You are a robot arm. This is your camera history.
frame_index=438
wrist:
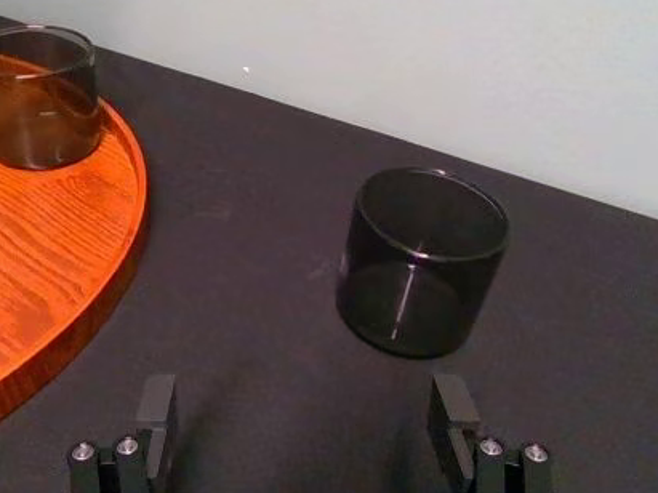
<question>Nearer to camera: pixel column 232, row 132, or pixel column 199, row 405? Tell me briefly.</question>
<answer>Pixel column 199, row 405, I think.</answer>
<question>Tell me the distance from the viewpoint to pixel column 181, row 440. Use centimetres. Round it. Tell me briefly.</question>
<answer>About 24 centimetres from the camera.</answer>
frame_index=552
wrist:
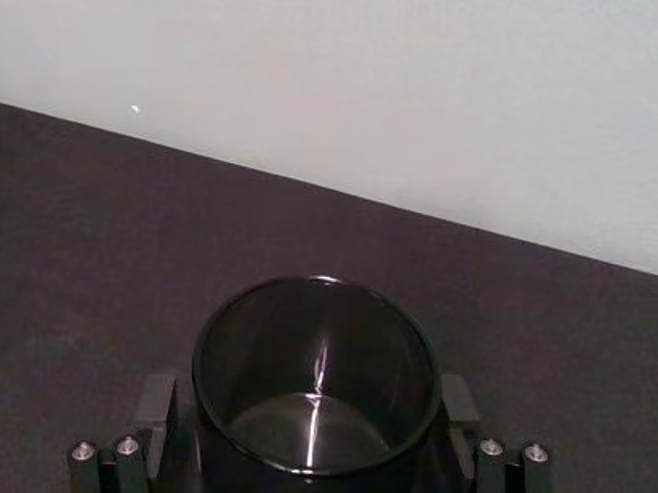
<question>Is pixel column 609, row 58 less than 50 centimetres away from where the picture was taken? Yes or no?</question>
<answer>yes</answer>
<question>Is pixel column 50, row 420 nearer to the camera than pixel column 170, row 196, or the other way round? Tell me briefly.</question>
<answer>Should be pixel column 50, row 420.</answer>
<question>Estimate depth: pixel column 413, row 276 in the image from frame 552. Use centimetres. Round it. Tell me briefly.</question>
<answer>Its depth is about 30 centimetres.</answer>
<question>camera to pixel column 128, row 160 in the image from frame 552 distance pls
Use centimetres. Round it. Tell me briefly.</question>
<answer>About 35 centimetres from the camera.</answer>
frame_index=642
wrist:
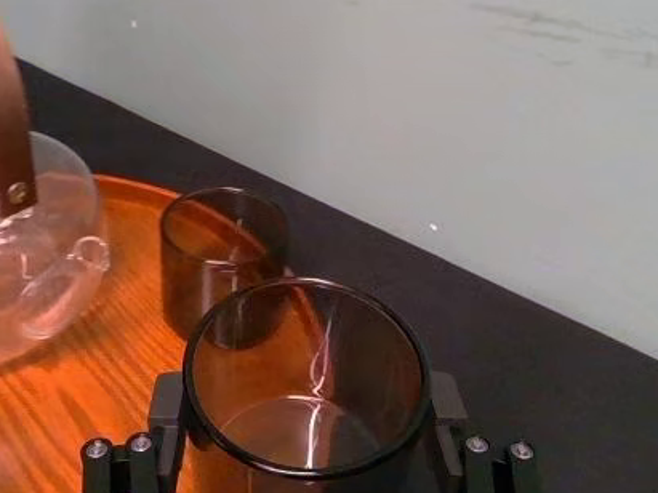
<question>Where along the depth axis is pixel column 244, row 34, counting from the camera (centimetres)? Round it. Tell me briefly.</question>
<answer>46 centimetres from the camera.</answer>
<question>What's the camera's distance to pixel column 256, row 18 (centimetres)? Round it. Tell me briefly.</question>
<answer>Somewhere near 44 centimetres.</answer>
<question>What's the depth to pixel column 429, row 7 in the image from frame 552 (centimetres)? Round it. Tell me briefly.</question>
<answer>Around 28 centimetres.</answer>
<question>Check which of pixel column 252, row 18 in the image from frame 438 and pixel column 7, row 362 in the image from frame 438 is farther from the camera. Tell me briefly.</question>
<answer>I think pixel column 252, row 18 in the image from frame 438.</answer>
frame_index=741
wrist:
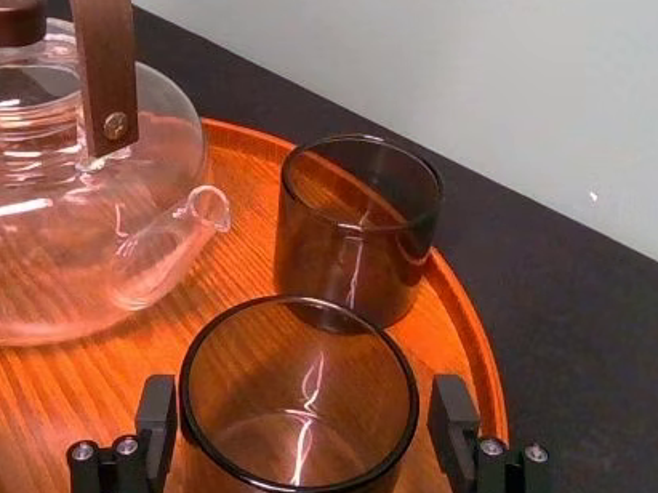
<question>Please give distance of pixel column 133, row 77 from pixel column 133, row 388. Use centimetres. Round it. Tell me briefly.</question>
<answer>About 12 centimetres apart.</answer>
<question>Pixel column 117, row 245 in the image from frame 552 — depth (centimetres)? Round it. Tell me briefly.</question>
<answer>Close to 29 centimetres.</answer>
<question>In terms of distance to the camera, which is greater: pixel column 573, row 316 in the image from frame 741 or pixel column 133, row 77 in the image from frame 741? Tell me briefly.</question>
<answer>Pixel column 573, row 316 in the image from frame 741, I'd say.</answer>
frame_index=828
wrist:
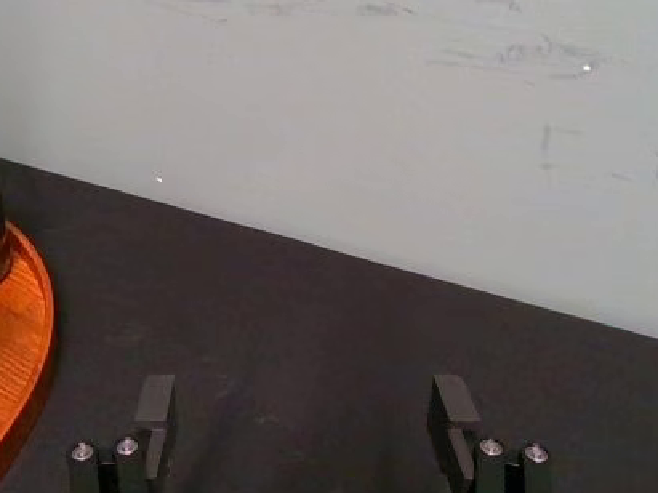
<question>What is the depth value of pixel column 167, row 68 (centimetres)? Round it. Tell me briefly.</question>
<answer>Around 43 centimetres.</answer>
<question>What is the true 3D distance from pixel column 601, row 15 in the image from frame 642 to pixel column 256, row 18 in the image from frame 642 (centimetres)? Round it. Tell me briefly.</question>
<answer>The distance is about 23 centimetres.</answer>
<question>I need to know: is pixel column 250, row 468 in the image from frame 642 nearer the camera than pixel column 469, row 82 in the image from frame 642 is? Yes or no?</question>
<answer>yes</answer>
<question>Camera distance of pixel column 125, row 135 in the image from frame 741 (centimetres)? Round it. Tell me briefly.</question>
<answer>Depth: 21 centimetres.</answer>
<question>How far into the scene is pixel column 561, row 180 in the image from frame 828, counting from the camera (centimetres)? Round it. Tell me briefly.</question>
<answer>It's roughly 40 centimetres from the lens.</answer>
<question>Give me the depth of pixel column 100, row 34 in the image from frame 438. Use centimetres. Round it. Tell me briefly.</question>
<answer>49 centimetres, roughly.</answer>
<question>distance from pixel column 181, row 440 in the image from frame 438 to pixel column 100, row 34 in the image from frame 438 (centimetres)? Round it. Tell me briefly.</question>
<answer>It's about 38 centimetres.</answer>
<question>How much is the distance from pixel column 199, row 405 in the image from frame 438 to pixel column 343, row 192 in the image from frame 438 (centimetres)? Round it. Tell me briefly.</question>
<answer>Around 17 centimetres.</answer>
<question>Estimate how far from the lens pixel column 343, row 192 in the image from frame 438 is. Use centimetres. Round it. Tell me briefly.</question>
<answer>About 38 centimetres.</answer>
